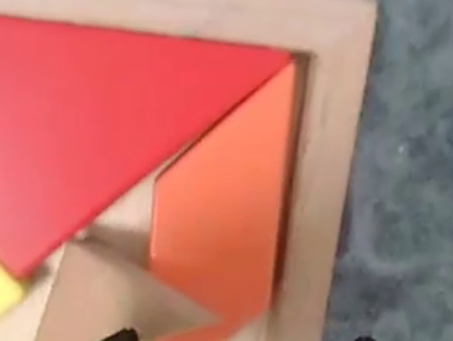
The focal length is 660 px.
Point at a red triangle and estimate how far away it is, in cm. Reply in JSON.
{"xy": [32, 101], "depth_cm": 13.3}
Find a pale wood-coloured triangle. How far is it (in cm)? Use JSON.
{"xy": [97, 309], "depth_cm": 14.4}
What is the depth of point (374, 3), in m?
0.130
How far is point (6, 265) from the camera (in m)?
0.140
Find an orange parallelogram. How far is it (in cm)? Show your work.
Pixel: (222, 227)
Edge pixels: (152, 225), (282, 239)
Size in the image = sqrt((282 - 152)^2 + (239 - 225)^2) = 131 px
Actual size: about 2.8 cm
Depth = focal length * actual size / size in the image = 660 * 2.8 / 131 = 14.1 cm
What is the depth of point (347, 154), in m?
0.138
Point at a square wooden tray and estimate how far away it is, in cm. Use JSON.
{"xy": [317, 190], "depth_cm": 14.0}
